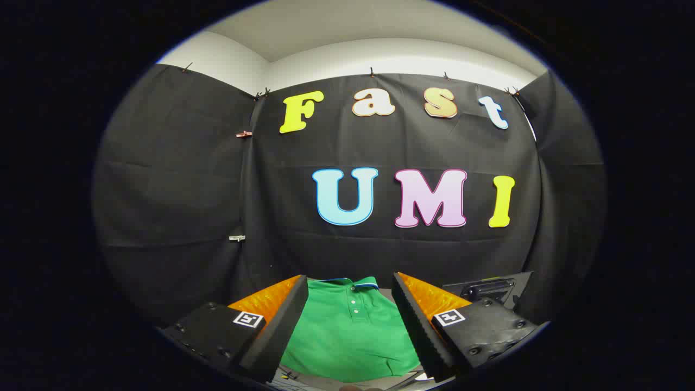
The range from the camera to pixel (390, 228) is 0.84 m.
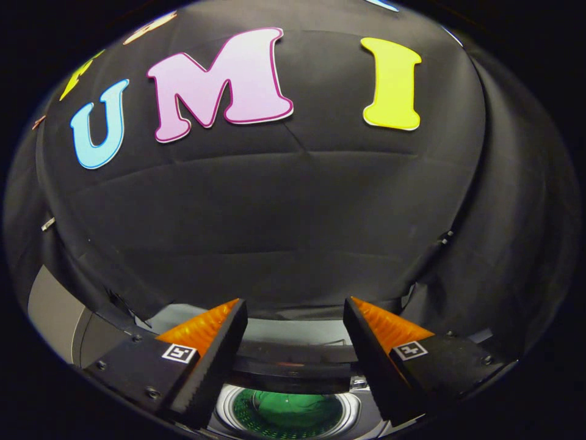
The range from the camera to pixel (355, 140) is 0.33 m.
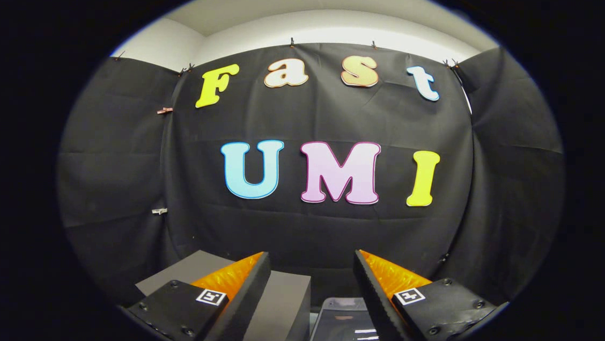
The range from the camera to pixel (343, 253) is 0.52 m.
